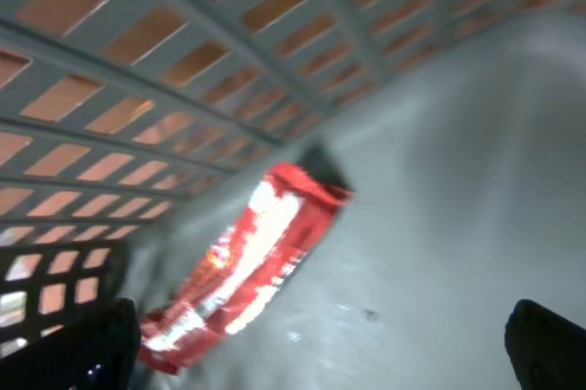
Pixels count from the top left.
<question>In 3D, how far are the fingertips from the red pack seen at (x=236, y=279), in centimetres? No need to be exact.</question>
<answer>approximately 15cm</answer>
